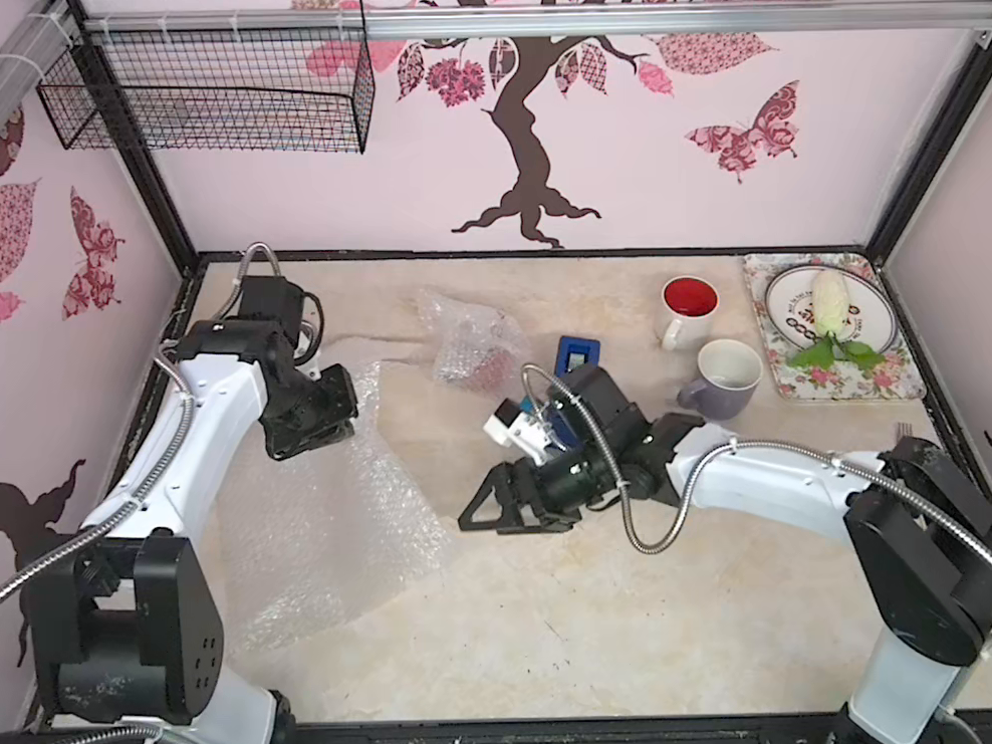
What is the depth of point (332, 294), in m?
1.19
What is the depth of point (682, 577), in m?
0.89
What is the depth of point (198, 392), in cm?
55.1
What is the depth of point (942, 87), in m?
1.05
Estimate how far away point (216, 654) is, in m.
0.49
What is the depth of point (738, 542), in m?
0.92
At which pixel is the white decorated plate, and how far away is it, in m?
(873, 317), 1.129 m
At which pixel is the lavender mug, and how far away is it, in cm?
(728, 374), 104.7 cm
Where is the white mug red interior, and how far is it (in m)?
(688, 304), 1.075 m
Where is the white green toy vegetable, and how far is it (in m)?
(830, 293), 1.127 m
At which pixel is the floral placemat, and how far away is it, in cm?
(897, 375), 107.1 cm
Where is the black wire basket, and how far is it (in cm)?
(295, 73), 96.6 cm
